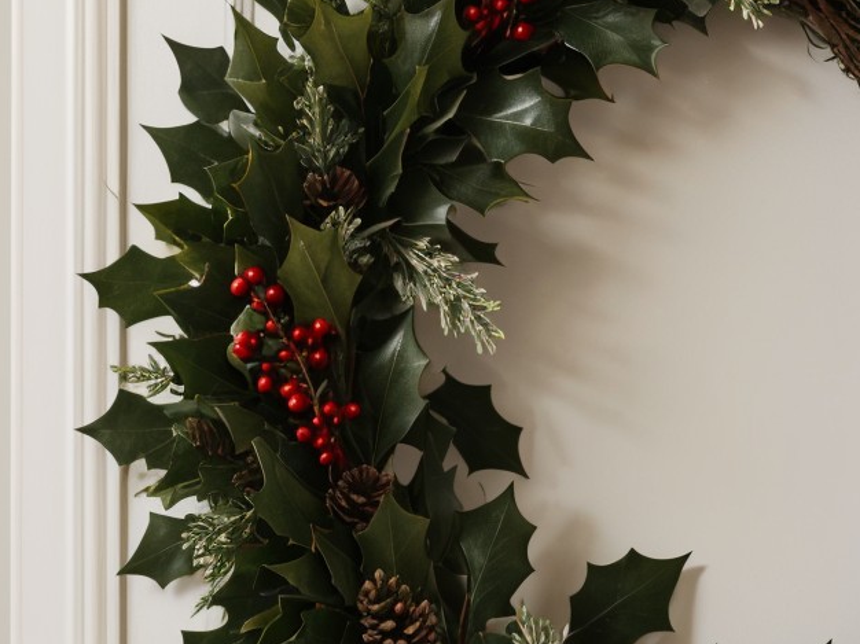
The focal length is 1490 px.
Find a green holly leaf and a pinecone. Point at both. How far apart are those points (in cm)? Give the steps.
Green holly leaf: pixel (495, 558), depth ≈ 59.6 cm
Pinecone: pixel (396, 628), depth ≈ 56.1 cm
Gap across the image ≈ 4.6 cm
Depth gap = 59.6 − 56.1 = 3.5 cm
Distance = √(gap across the image² + depth gap²) = √(4.6² + 3.5²) = 5.8 cm
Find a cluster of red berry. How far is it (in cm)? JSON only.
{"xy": [291, 363], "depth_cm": 57.0}
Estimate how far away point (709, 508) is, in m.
0.639
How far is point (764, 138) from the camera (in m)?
0.645
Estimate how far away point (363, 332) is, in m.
0.603
